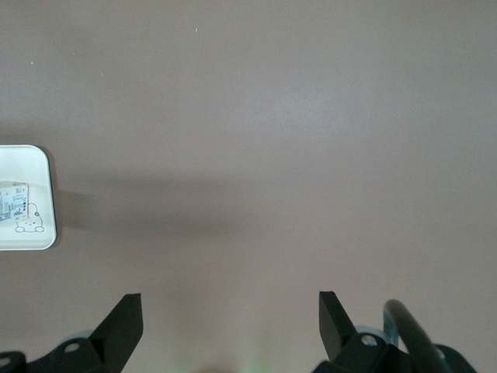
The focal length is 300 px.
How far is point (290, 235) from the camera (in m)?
0.639
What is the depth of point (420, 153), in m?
0.612
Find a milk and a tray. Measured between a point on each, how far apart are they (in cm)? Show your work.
Milk: at (14, 208), depth ≈ 62.0 cm
Tray: at (43, 195), depth ≈ 61.6 cm
Offset in the image plane ≈ 6.9 cm
Depth offset = 62.0 - 61.6 = 0.4 cm
Distance = √(offset in the image plane² + depth offset²) = √(6.9² + 0.4²) = 6.9 cm
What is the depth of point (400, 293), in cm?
66.4
